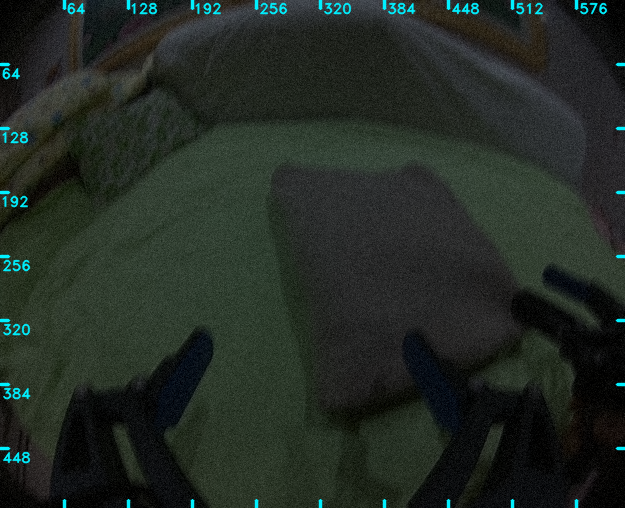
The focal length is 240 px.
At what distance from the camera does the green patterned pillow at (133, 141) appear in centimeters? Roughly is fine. 39 centimeters
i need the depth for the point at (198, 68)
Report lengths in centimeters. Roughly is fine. 41 centimeters
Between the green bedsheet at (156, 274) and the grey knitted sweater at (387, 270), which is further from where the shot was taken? the green bedsheet
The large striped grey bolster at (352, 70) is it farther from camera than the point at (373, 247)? yes
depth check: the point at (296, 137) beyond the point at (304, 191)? yes
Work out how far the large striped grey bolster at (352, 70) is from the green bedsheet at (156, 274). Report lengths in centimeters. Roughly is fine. 54 centimeters
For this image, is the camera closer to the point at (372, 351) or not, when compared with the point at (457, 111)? yes
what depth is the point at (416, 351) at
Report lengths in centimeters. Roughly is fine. 9 centimeters
